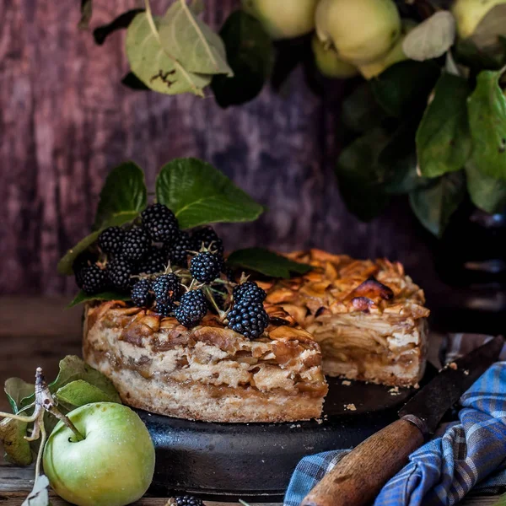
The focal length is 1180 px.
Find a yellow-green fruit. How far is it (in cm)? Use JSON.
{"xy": [331, 61], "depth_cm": 89.8}
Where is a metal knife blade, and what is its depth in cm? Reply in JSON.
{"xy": [450, 385], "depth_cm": 74.7}
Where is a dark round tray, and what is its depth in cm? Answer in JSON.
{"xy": [264, 444], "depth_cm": 68.7}
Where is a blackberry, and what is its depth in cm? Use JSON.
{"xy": [160, 223], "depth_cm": 75.2}
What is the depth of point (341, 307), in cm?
77.5
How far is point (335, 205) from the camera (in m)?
1.016
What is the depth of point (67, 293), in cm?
102.7
